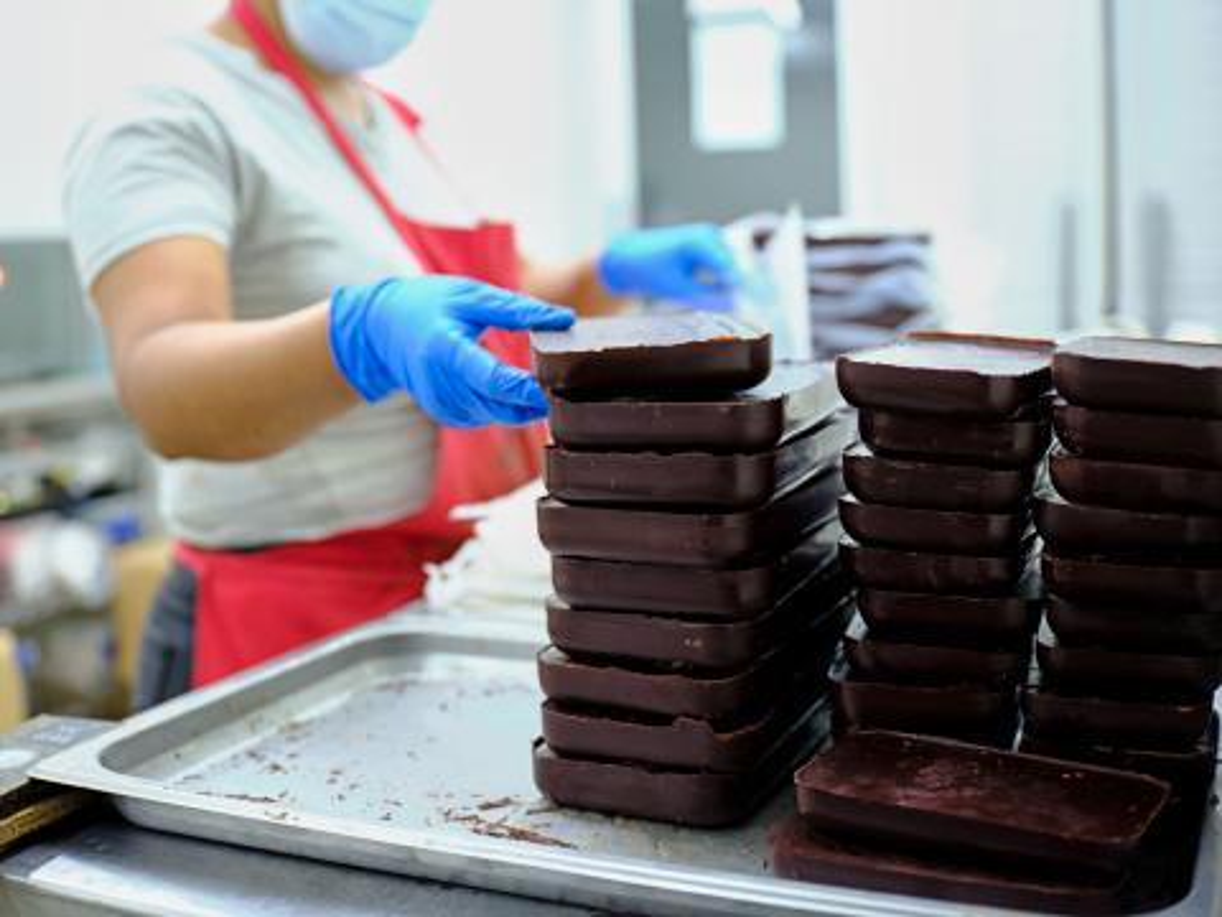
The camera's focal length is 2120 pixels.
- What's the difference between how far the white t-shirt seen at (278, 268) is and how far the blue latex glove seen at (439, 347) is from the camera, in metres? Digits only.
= 0.36
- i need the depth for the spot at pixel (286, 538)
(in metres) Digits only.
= 1.91
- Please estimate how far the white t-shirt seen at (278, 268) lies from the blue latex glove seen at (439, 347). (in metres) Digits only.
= 0.41
